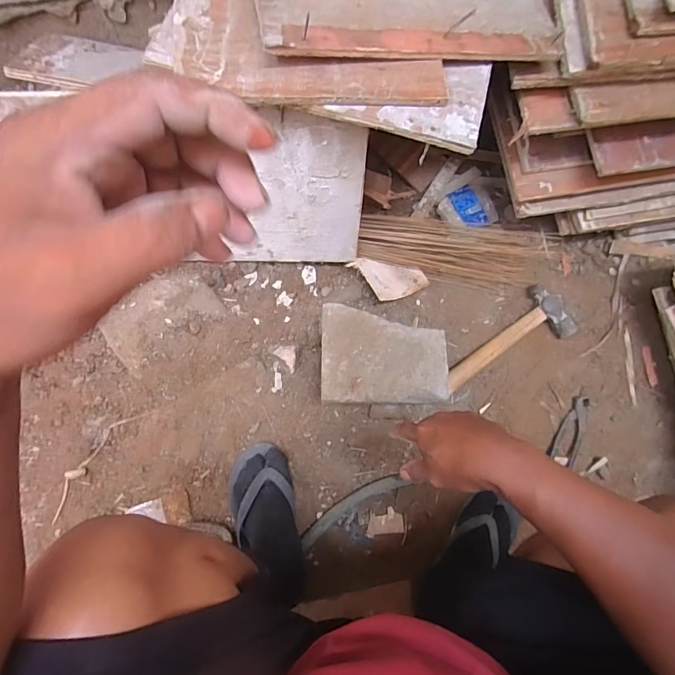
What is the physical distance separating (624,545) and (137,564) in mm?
347

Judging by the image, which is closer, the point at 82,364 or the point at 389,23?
the point at 389,23

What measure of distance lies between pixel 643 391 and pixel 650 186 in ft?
1.237

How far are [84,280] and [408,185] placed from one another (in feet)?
2.857

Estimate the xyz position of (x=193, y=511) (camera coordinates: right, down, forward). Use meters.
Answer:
(-0.251, 0.303, 0.718)

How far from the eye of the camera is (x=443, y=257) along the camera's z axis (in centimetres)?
81.5

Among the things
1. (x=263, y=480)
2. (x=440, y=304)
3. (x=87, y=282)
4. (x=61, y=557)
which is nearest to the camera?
(x=87, y=282)

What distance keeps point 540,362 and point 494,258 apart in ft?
0.722

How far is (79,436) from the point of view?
0.723 metres

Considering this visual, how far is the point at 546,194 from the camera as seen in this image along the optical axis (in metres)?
0.729

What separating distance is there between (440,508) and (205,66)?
0.769 m

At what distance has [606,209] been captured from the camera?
2.503 feet

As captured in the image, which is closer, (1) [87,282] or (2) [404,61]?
(1) [87,282]

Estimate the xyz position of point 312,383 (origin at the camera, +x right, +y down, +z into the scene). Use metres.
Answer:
(-0.047, 0.086, 0.767)

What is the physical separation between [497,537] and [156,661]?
1.862ft

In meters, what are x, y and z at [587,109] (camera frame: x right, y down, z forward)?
(0.364, -0.333, 0.603)

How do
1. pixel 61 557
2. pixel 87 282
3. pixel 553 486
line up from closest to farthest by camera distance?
pixel 87 282 → pixel 61 557 → pixel 553 486

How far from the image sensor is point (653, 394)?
0.789m

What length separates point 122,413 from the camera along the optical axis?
737 mm

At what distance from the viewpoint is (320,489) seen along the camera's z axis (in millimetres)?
741

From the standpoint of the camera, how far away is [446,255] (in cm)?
82.0

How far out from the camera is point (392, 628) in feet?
1.216

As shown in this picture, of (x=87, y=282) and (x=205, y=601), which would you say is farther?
(x=205, y=601)
